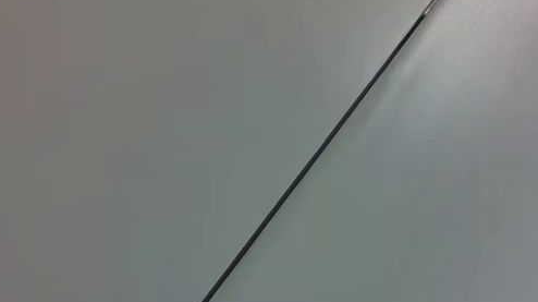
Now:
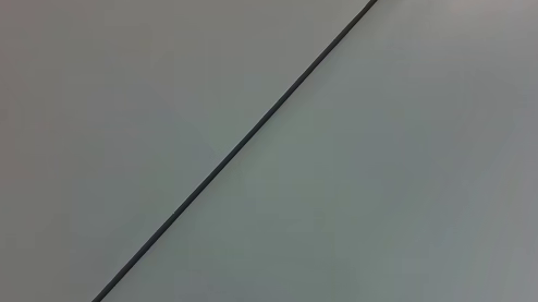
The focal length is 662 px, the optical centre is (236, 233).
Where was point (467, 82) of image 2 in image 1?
[433, 197]
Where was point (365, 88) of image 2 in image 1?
[335, 214]
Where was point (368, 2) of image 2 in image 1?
[328, 134]
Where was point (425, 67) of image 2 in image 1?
[390, 187]
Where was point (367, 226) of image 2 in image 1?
out of view
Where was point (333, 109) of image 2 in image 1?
[307, 237]
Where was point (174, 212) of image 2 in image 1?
out of view
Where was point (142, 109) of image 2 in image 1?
[119, 258]
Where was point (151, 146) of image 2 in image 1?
[131, 293]
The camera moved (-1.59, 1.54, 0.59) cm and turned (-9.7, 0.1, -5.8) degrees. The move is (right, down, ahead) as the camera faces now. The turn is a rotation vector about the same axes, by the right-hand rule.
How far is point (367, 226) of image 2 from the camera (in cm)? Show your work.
In image 1: out of view, so can't triangulate
Depth ≈ 50.4 cm
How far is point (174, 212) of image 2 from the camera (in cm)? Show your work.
In image 1: out of view, so can't triangulate
Depth ≈ 46.0 cm
